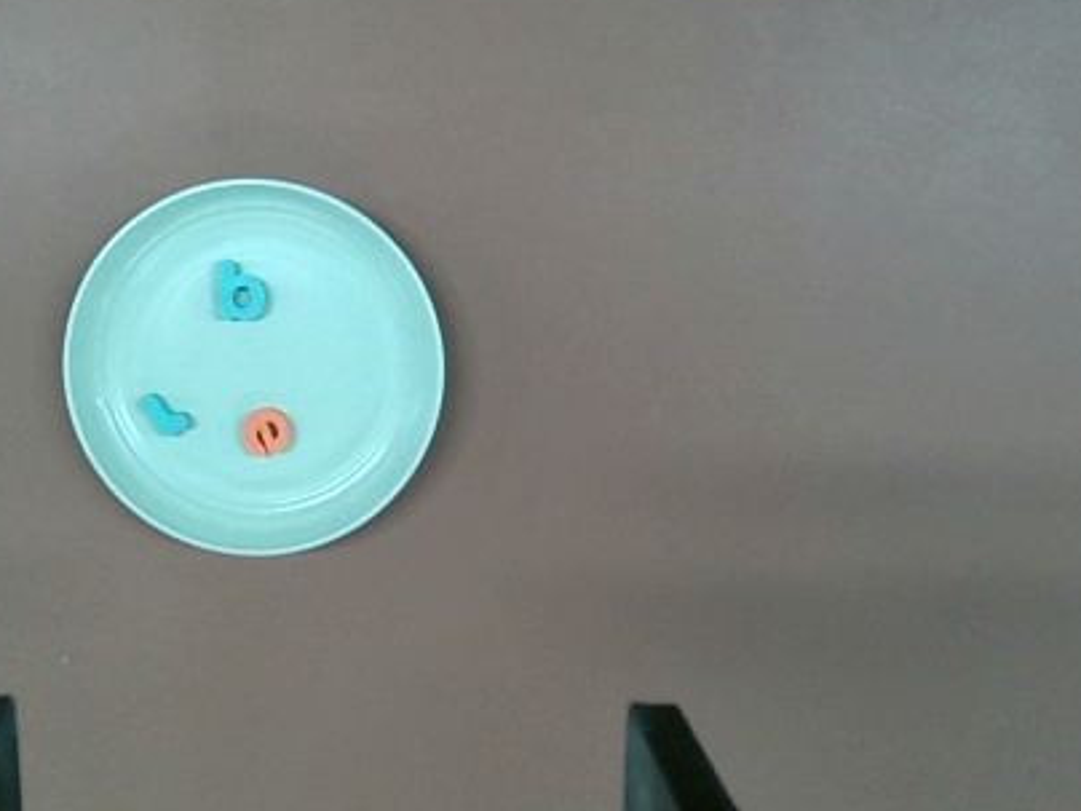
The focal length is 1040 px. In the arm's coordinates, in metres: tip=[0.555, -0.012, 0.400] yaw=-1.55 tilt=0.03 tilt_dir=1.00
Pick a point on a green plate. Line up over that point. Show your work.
Green plate: pixel (169, 333)
Where the gripper would land: (393, 391)
Offset right in the picture ~ -0.119 m
Offset up in the picture ~ 0.031 m
Picture right, in the arm's axes = (cos(yaw), sin(yaw)) = (cos(-1.55), sin(-1.55)) = (0.021, -1.000)
Picture up, in the arm's axes = (-sin(yaw), cos(yaw)) = (1.000, 0.021)
Move = offset right * picture right + offset up * picture up = -0.119 * (0.021, -1.000) + 0.031 * (1.000, 0.021) = (0.029, 0.120) m
Goal = tip + move = (0.555, -0.012) + (0.029, 0.120) = (0.584, 0.108) m
Length of the move = sqrt(0.029**2 + 0.120**2) = 0.123 m
Already lined up (within 0.02 m)? 0.123 >= 0.02, so no
